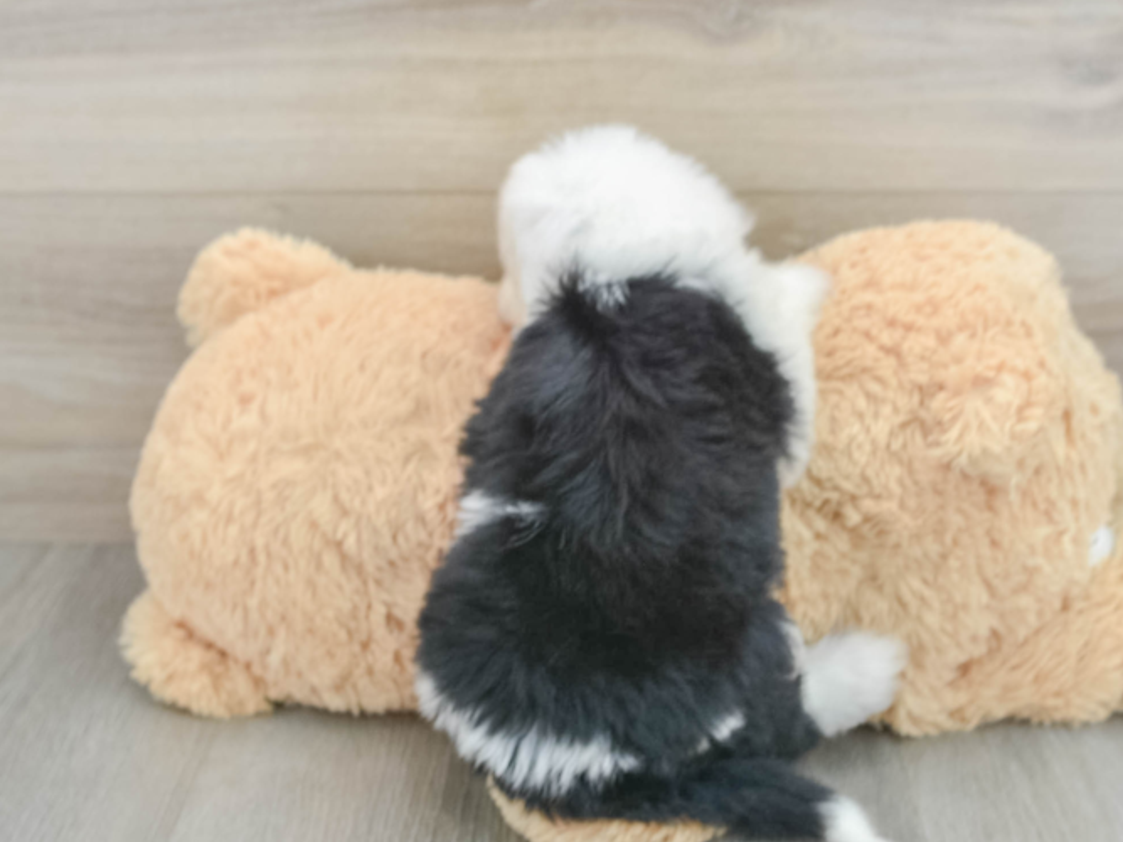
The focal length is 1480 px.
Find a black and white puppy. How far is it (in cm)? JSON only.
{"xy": [640, 527], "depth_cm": 51.2}
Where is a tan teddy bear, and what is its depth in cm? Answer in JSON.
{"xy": [871, 516], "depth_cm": 58.0}
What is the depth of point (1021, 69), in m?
0.658
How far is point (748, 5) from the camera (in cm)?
64.5
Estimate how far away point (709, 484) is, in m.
0.518
